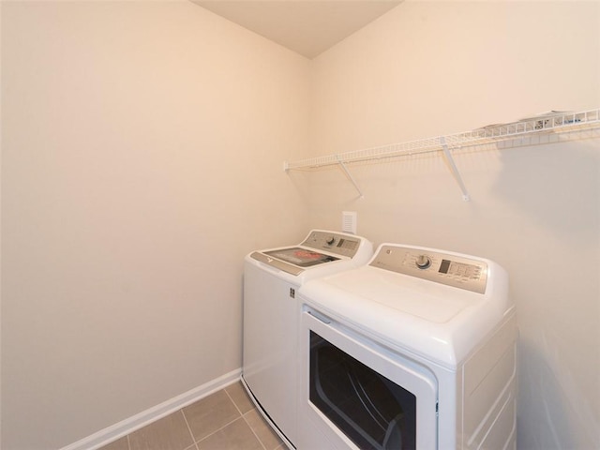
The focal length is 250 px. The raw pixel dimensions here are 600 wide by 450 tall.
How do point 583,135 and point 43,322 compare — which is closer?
point 583,135

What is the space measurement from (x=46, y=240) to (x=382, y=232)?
1.84 meters

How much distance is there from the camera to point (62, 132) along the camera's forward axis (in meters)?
1.17

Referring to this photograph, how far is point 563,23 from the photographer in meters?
1.00

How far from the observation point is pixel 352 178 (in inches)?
69.1

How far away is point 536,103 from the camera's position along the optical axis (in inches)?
42.1

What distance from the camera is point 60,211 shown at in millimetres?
1185

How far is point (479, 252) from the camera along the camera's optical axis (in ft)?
4.13

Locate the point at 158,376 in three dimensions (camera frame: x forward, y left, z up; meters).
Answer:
(1.51, 0.87, -0.94)

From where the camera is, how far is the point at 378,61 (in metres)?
1.66

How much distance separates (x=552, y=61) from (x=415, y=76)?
61 cm

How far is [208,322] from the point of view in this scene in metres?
1.69

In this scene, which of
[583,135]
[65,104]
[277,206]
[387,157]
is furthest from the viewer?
[277,206]

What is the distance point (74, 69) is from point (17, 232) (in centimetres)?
81

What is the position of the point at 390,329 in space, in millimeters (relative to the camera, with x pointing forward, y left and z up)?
(770, -284, -328)

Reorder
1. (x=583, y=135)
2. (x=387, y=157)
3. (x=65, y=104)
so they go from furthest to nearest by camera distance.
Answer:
(x=387, y=157), (x=65, y=104), (x=583, y=135)

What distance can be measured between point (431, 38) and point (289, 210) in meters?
1.43

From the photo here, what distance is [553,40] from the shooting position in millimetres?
1025

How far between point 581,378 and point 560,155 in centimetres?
93

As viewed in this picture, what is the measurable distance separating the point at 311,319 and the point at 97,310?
1152 mm

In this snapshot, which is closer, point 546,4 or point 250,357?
point 546,4

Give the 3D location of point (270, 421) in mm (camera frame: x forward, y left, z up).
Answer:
(1436, 173, -1150)
